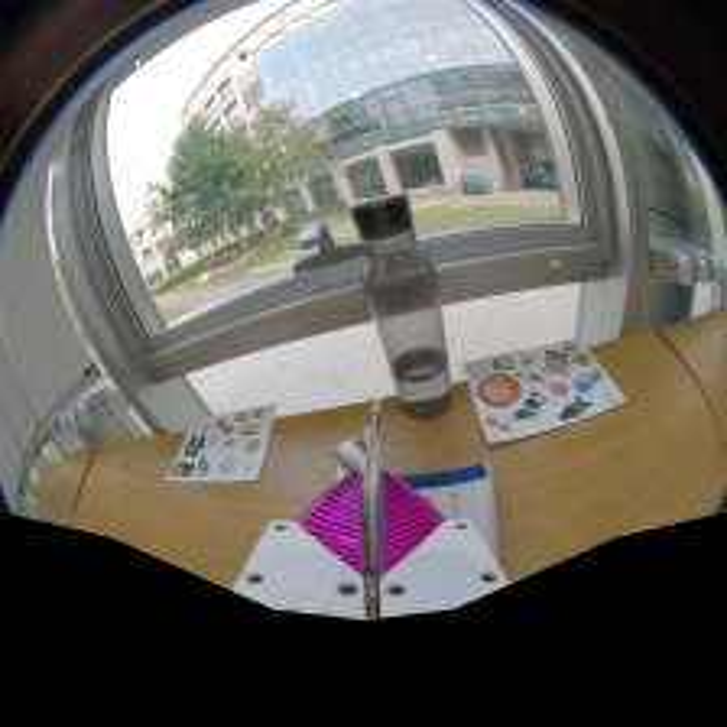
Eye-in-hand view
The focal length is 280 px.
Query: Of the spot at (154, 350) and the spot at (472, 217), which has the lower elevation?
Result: spot at (154, 350)
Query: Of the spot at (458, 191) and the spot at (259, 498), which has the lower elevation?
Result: spot at (259, 498)
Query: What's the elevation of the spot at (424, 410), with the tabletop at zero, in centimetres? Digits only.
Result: 1.9
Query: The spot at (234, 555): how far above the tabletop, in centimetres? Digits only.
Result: 0.0
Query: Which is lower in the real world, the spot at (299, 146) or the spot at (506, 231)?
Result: spot at (506, 231)
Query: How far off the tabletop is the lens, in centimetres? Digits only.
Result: 26.9
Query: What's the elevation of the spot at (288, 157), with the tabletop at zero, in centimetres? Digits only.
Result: 34.8
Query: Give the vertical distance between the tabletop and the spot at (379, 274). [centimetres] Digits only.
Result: 18.8
